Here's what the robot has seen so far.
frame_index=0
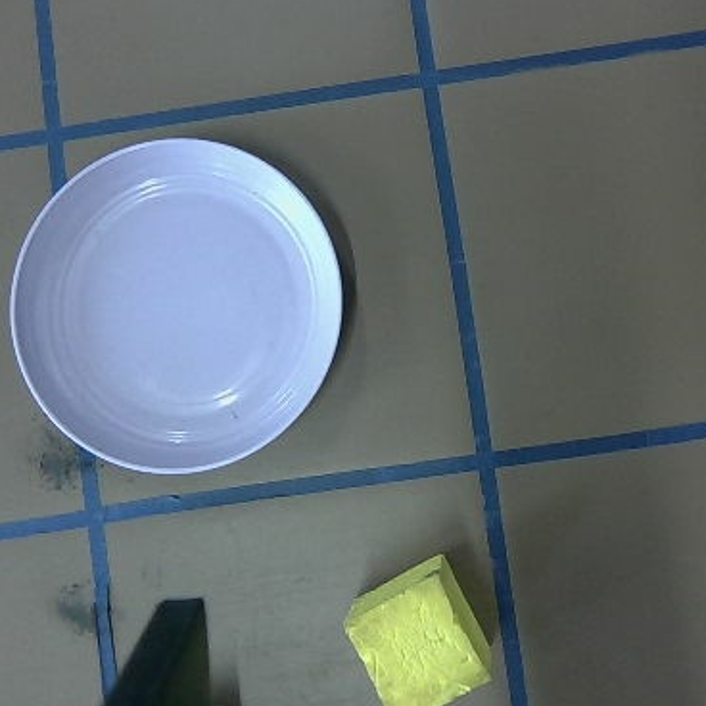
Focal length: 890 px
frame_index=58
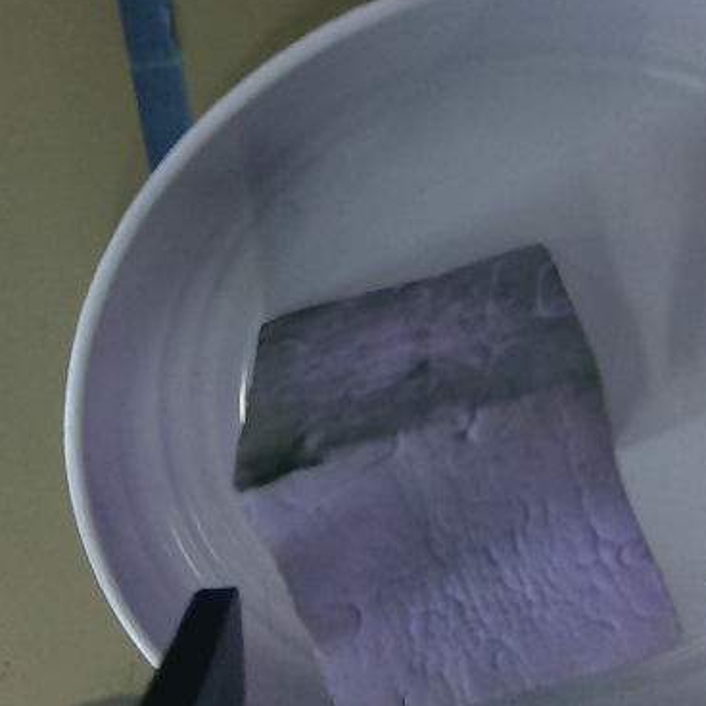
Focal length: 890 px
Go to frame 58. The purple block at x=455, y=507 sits 13.9 centimeters from the camera.
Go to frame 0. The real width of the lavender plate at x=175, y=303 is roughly 19.8 centimeters.
